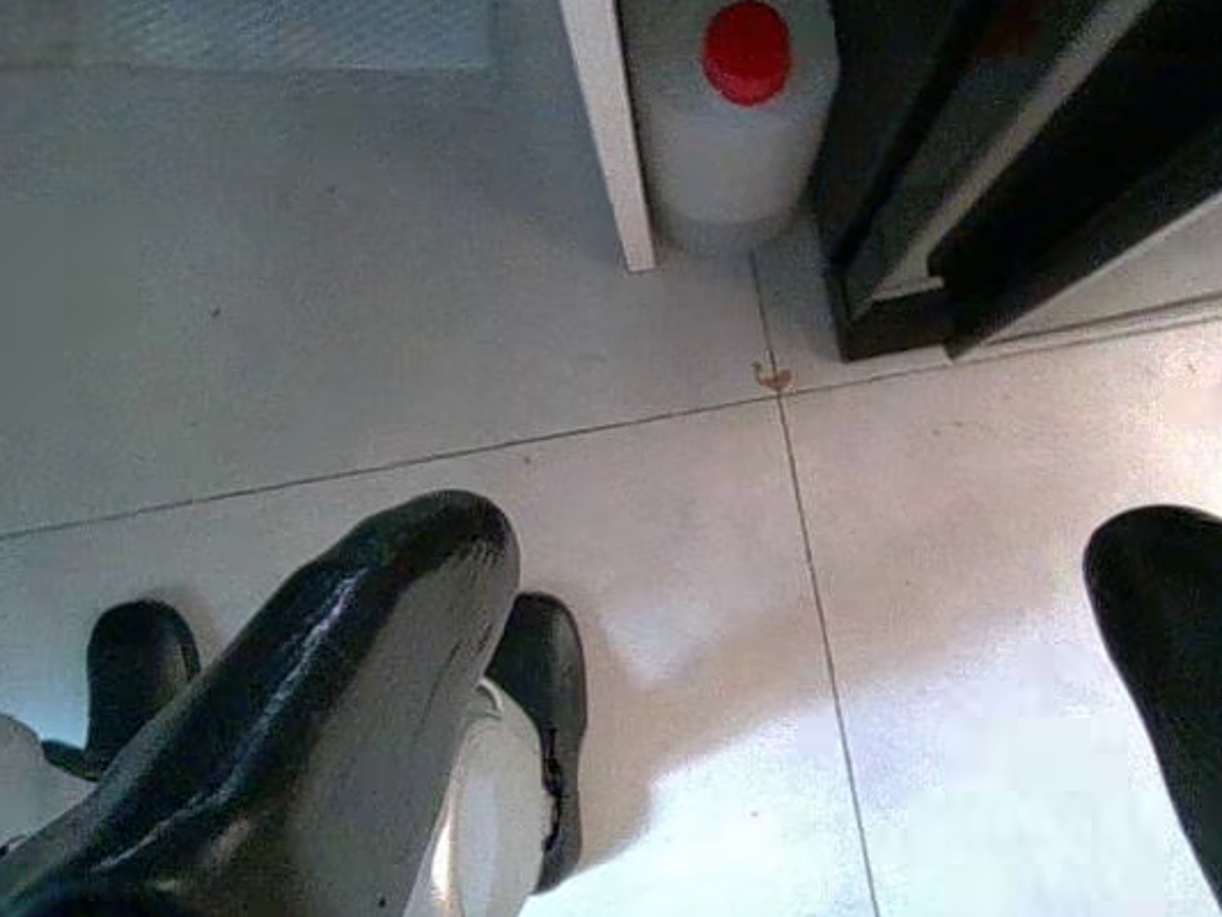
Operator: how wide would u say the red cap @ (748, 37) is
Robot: Just about 4.3 cm.
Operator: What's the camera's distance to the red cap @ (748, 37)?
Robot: The camera is 45.5 cm from the red cap @ (748, 37).
